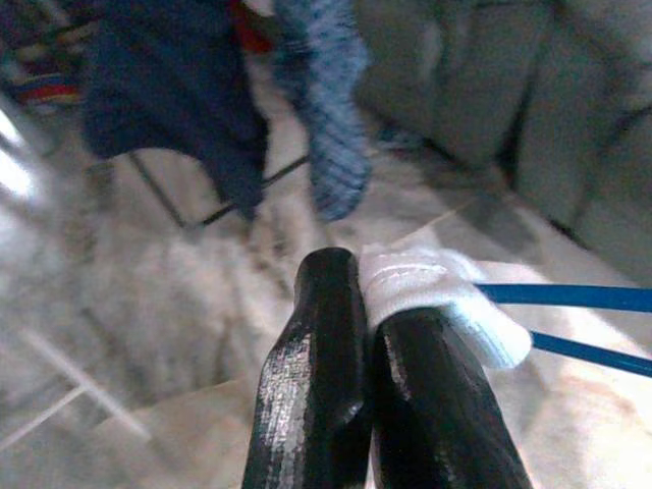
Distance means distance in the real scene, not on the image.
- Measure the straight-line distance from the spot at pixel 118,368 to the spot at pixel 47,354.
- 187 mm
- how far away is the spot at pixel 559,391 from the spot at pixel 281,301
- 572 mm
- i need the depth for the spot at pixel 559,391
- 765 mm
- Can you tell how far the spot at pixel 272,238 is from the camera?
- 984 mm
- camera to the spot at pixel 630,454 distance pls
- 707 mm
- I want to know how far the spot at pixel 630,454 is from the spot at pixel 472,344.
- 874 mm
